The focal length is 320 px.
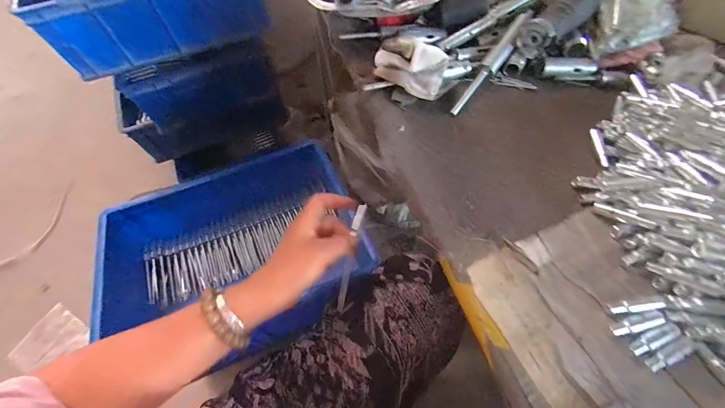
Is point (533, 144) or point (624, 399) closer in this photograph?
point (624, 399)

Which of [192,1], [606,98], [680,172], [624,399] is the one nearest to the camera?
[624,399]

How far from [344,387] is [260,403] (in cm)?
11.7

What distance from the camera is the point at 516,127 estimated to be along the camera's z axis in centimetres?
38.7

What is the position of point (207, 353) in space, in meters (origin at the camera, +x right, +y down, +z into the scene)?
(-0.145, 0.140, 0.298)

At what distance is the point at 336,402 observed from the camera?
0.361 metres

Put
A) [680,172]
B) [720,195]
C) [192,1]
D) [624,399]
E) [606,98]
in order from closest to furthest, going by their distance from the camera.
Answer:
[624,399], [720,195], [680,172], [606,98], [192,1]

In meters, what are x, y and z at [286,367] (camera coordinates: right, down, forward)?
(-0.098, 0.209, 0.408)

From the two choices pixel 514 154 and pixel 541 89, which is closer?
pixel 514 154

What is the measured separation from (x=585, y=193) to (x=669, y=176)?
0.077m

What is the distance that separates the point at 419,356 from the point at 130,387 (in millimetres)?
285

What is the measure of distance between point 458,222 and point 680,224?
0.656 feet

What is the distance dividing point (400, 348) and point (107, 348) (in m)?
0.289

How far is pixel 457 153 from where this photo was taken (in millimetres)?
371

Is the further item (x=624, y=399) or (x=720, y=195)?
(x=720, y=195)

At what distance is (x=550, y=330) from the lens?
277 mm

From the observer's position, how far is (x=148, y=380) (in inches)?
10.72

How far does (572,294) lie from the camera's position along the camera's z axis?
29.3 centimetres

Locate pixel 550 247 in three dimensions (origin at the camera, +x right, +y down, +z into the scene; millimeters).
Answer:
(184, 42, 313)

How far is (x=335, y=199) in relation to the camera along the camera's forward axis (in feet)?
1.277

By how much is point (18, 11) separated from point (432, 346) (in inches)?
30.95

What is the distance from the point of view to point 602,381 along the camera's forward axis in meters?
0.259

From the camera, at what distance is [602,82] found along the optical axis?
1.365ft
